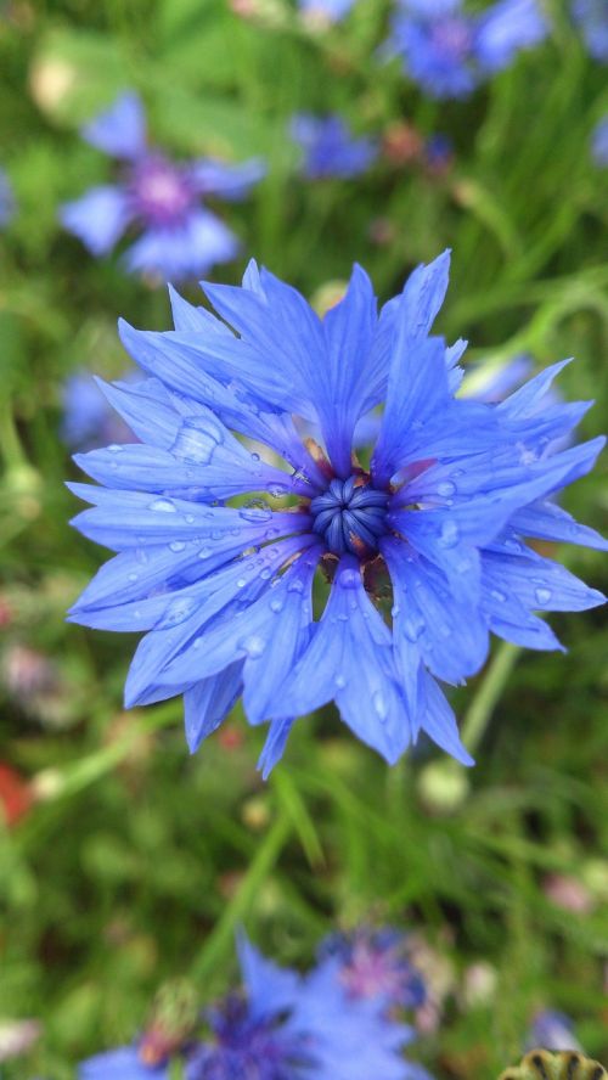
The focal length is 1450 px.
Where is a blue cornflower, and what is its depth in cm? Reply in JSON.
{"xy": [156, 201], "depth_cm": 28.6}
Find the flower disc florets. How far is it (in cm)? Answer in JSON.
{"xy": [350, 516], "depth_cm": 16.3}
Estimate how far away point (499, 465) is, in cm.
14.9
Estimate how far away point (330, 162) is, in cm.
29.1
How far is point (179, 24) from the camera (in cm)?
31.4
